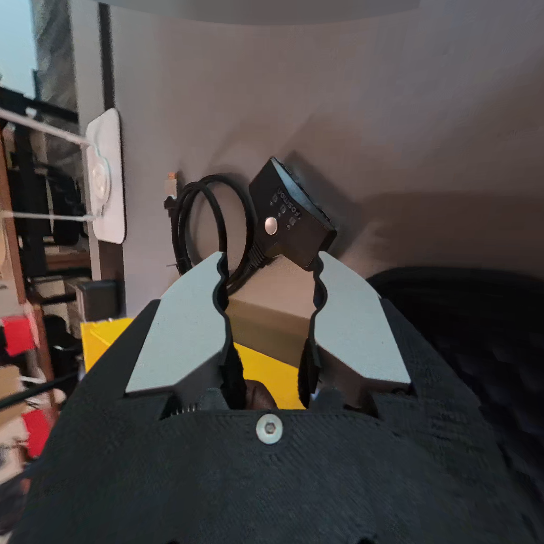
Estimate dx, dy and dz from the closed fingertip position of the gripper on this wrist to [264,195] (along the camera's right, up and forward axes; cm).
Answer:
(-0.5, 5.5, 4.8)

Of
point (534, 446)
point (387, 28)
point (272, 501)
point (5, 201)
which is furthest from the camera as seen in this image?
point (5, 201)

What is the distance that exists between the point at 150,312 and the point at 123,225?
1.327 ft

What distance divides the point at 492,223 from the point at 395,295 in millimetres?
63

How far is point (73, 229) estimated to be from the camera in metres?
1.570

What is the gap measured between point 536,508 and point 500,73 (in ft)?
0.726

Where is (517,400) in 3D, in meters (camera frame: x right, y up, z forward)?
(0.122, -0.064, 0.113)

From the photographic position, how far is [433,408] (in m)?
0.056

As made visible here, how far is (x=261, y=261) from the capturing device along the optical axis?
0.694ft

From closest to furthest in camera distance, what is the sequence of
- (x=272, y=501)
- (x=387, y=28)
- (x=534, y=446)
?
(x=272, y=501) → (x=534, y=446) → (x=387, y=28)

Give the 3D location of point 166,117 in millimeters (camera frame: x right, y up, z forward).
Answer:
(-139, 202, 299)

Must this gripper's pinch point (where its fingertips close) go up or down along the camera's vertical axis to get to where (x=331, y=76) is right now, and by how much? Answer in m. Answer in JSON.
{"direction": "up", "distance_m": 0.135}

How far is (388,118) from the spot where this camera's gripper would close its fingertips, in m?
0.120

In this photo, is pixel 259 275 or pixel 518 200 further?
pixel 259 275

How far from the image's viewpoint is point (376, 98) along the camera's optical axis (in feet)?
0.503

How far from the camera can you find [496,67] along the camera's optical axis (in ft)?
0.389

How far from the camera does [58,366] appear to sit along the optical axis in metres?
1.430

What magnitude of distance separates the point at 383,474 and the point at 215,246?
0.253 metres

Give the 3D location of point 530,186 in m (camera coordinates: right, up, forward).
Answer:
(0.132, 0.044, 0.116)

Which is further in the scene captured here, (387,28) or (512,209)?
(387,28)

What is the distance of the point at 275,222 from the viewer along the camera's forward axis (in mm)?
185

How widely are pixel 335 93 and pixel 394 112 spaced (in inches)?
1.88

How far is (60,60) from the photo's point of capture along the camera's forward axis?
8.309 feet

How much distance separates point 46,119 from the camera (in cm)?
312.8

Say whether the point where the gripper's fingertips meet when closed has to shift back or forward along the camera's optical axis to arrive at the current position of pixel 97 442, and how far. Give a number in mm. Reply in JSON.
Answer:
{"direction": "back", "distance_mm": 93}

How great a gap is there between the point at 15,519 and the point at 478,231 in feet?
12.744
